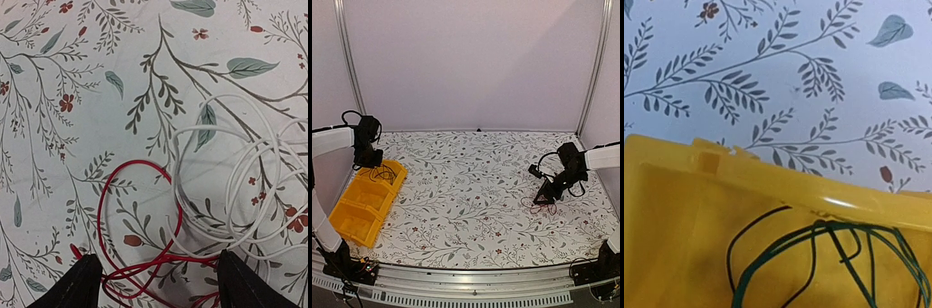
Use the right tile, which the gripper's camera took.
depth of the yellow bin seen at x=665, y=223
5.3 inches
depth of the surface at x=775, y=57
7.1 inches
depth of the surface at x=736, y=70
7.2 inches
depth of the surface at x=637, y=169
4.0 inches
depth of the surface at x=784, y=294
6.6 inches
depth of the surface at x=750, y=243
6.8 inches
